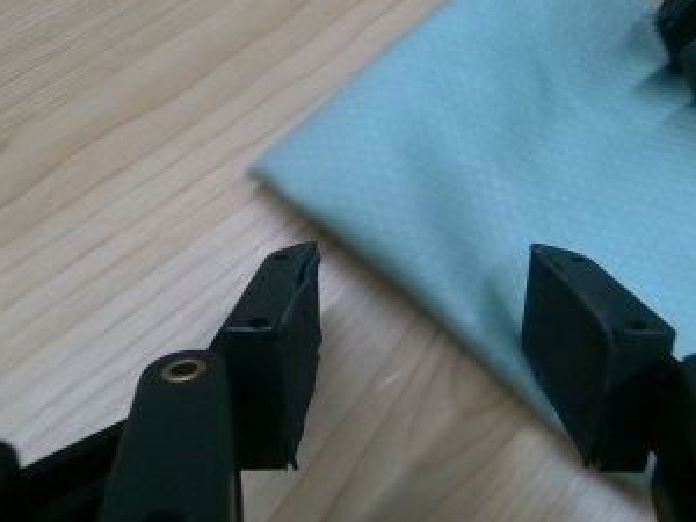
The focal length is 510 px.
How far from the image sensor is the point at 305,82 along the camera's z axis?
0.144m

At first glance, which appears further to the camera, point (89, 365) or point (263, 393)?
point (89, 365)

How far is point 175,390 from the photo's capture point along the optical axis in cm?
6.4

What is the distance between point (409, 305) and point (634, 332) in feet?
0.181

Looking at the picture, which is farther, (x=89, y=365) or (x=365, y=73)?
(x=365, y=73)

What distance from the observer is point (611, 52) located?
0.469 feet

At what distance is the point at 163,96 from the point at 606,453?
13.6 cm

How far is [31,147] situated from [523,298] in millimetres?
131

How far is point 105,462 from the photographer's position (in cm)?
6.6

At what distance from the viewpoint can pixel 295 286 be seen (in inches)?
3.20

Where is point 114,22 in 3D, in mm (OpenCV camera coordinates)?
(-71, -73, 156)

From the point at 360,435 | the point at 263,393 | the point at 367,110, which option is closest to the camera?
the point at 263,393

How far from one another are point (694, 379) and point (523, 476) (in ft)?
0.155

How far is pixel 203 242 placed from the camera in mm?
122

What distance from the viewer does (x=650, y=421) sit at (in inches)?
2.65

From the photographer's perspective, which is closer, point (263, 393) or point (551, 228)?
point (263, 393)

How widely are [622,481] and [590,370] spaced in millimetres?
43

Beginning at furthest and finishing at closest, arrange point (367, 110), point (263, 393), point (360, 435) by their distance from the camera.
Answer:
1. point (367, 110)
2. point (360, 435)
3. point (263, 393)

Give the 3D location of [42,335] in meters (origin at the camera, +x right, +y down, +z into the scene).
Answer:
(-0.066, 0.016, 0.113)

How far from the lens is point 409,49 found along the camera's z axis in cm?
13.2

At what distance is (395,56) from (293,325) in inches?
3.42

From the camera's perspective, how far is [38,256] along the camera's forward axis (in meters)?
0.122

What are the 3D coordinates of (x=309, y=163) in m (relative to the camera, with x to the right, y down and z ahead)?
(-0.009, -0.023, 0.122)
